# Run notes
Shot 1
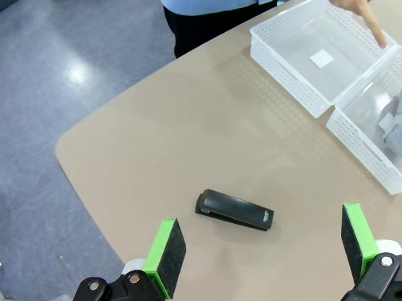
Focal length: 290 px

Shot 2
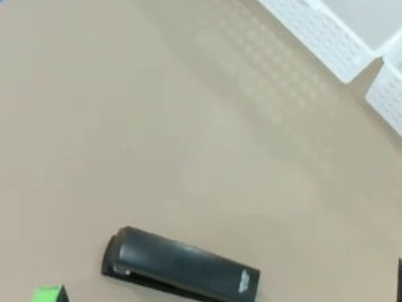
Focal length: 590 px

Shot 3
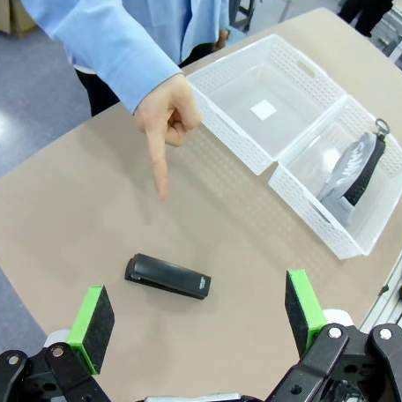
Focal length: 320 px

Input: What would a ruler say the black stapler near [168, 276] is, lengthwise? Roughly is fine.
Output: Around 12 centimeters.
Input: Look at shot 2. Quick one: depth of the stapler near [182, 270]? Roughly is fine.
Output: Around 41 centimeters.
